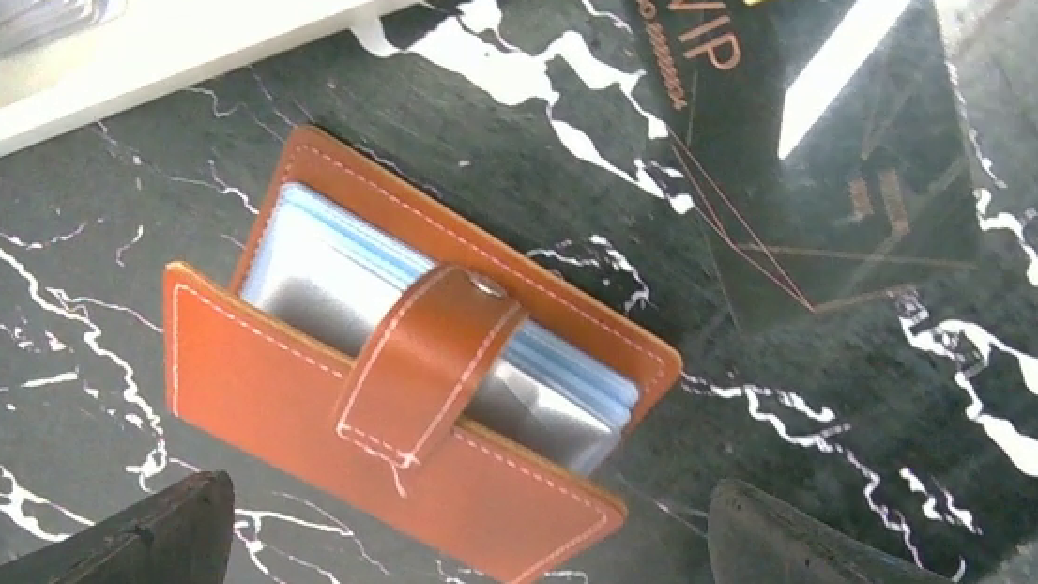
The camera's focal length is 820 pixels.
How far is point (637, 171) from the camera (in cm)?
17.7
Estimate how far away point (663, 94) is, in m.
0.168
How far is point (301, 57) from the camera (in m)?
0.176
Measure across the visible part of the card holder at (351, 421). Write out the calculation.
Physical size ≈ 7.3 cm
Edge pixels: (336, 494), (489, 235)
Apparent size = √((489 - 336)² + (494 - 235)²) = 301 px
